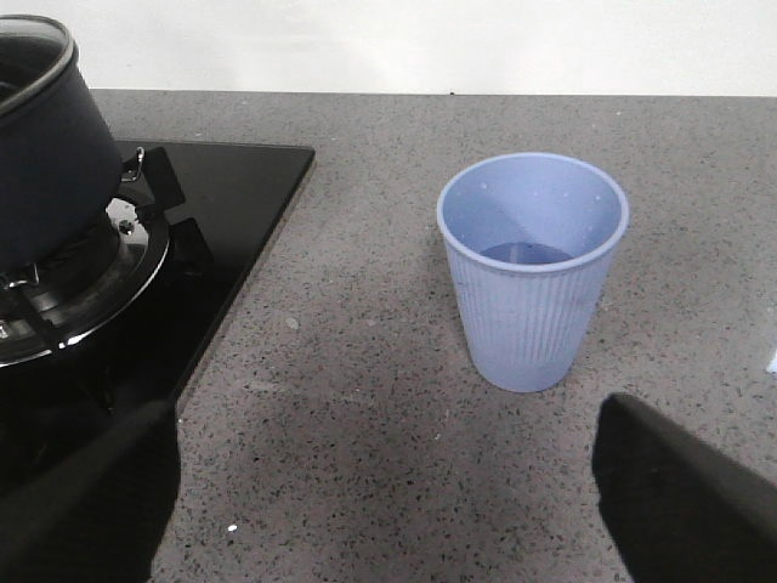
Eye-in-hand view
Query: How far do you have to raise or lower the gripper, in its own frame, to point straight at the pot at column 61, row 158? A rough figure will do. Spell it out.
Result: Up by two centimetres
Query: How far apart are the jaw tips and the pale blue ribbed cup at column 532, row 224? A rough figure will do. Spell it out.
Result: Twenty-one centimetres
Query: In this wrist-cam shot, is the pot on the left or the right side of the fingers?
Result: Left
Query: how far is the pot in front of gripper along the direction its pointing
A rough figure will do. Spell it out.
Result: Twenty-three centimetres
